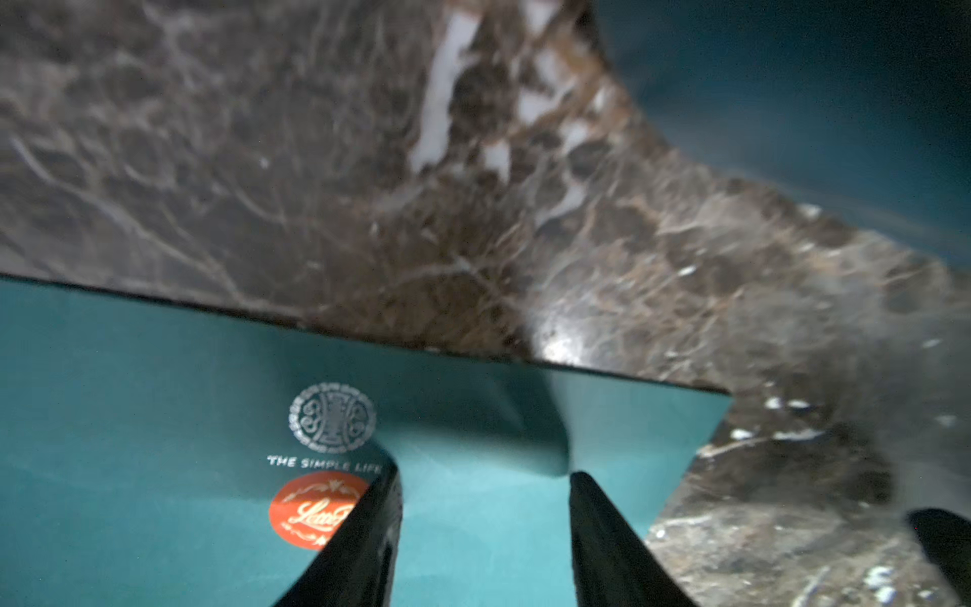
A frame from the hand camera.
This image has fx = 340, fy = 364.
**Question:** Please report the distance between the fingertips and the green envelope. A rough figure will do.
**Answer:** The fingertips are 8 centimeters from the green envelope.

